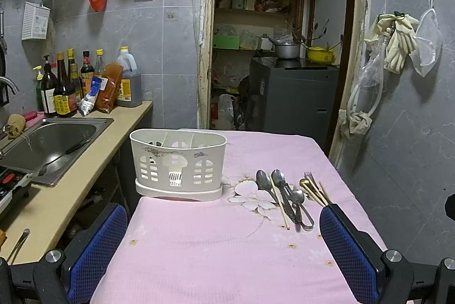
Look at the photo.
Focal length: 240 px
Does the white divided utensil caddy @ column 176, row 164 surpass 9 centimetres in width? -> yes
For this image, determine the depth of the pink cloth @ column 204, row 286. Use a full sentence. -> The photo places the pink cloth @ column 204, row 286 at a depth of 29.9 centimetres.
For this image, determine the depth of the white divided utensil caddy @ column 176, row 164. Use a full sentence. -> The white divided utensil caddy @ column 176, row 164 sits 43.9 centimetres from the camera.
